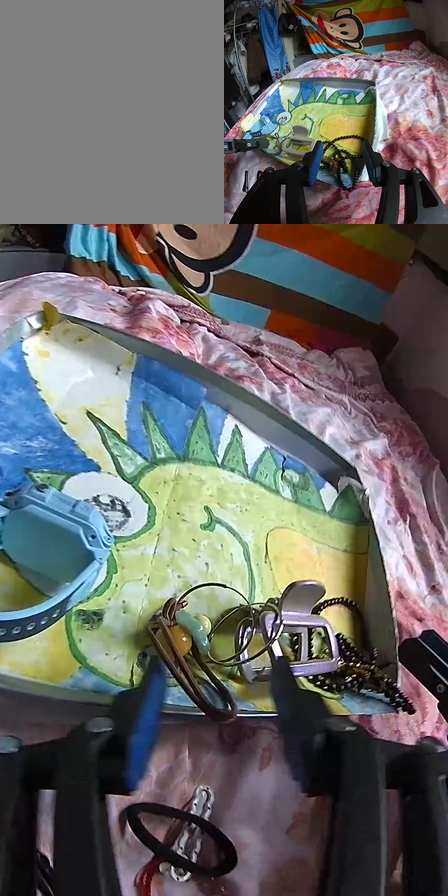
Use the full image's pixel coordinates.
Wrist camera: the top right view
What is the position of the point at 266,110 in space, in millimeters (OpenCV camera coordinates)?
(-235, -7, 299)

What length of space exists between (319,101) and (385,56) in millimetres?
1023

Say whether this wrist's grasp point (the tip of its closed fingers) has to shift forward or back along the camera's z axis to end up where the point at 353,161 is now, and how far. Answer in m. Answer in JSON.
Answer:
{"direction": "forward", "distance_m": 0.025}

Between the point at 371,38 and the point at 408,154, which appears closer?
the point at 408,154

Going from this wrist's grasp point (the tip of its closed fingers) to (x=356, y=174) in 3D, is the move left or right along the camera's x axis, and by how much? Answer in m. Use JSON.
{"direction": "right", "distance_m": 0.019}

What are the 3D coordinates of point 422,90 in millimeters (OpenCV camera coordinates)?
(326, -86, 297)

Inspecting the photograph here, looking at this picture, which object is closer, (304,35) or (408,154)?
(408,154)

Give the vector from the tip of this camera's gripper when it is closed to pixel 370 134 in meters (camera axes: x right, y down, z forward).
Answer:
(0.055, 0.000, 0.055)

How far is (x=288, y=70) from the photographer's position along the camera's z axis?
4.019 ft

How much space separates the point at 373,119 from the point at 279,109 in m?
0.275

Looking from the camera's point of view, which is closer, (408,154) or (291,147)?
(408,154)

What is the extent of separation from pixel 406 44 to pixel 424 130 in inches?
55.57

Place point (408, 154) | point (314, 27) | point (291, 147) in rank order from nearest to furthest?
point (408, 154) < point (291, 147) < point (314, 27)

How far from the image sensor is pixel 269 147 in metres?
0.205

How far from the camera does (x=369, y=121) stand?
8.15 inches

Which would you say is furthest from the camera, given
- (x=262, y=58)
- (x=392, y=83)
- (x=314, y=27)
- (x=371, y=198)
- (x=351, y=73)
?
(x=314, y=27)

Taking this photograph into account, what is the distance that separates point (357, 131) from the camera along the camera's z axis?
0.204 meters

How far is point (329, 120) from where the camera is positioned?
0.788ft

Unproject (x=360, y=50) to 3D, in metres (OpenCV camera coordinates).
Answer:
(0.305, -0.791, 1.169)

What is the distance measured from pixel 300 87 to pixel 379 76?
357 mm

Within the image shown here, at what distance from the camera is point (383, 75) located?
46.9 centimetres

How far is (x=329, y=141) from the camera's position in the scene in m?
0.195

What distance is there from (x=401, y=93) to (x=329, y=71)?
337mm

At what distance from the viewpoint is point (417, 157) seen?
0.380ft

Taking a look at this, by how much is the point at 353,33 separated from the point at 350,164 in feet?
4.879

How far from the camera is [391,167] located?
0.066m

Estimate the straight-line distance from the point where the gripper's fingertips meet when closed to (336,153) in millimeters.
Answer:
59
